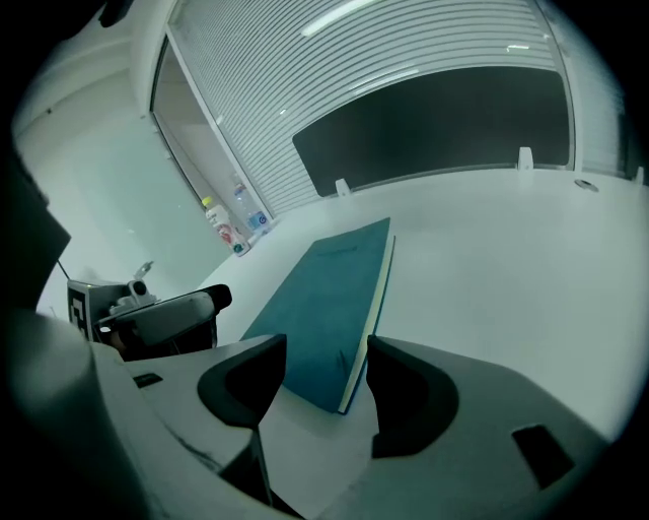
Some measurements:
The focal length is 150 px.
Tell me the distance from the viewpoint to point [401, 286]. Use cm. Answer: That's 14.3 centimeters.
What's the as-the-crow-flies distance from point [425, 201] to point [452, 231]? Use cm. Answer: My estimate is 11.2 centimeters.
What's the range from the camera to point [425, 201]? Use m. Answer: About 0.249 meters from the camera.
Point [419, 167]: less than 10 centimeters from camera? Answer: nope
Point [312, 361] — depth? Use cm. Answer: The depth is 11.0 centimeters.
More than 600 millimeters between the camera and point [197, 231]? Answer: yep
